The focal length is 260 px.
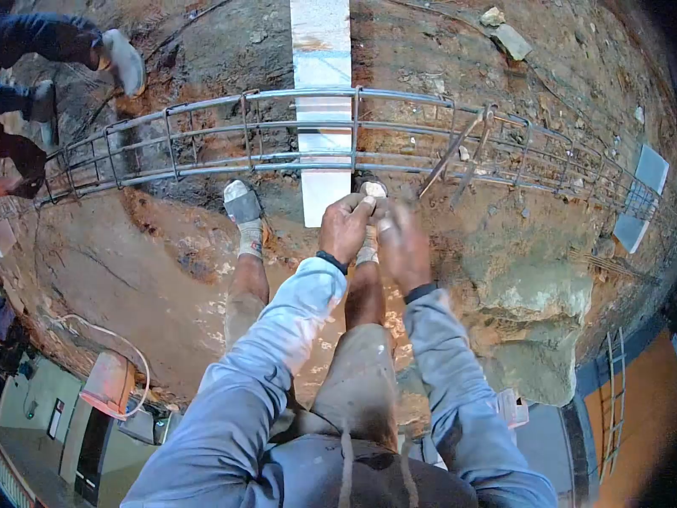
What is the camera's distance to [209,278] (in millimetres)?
993

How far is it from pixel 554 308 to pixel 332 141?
3.785ft

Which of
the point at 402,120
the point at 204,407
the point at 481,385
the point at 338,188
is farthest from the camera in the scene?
the point at 402,120

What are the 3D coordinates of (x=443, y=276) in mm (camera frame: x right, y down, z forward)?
(394, 84, 918)

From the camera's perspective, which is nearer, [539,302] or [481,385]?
[481,385]

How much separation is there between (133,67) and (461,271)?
4.279 feet

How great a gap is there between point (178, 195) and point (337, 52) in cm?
68.8

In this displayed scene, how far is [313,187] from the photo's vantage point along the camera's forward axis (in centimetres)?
51.5

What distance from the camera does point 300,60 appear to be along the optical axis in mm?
355

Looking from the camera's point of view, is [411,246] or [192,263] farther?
[192,263]

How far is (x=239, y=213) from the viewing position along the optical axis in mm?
721

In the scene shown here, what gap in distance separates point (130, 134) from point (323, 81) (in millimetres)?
711

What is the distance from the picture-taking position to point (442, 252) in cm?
87.9

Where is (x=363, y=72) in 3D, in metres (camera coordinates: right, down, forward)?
(0.071, -0.448, 0.532)

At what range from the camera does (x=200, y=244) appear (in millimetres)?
880

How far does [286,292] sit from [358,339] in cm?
30.3

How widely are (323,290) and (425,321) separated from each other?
0.149 m

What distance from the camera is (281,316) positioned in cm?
31.3

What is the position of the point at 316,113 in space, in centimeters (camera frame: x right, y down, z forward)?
(-3.8, -25.7, 42.9)

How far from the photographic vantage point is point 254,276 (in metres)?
0.647

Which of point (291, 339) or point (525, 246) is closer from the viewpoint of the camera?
point (291, 339)

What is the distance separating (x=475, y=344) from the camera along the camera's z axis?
1291mm

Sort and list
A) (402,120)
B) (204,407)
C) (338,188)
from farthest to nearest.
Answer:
(402,120)
(338,188)
(204,407)
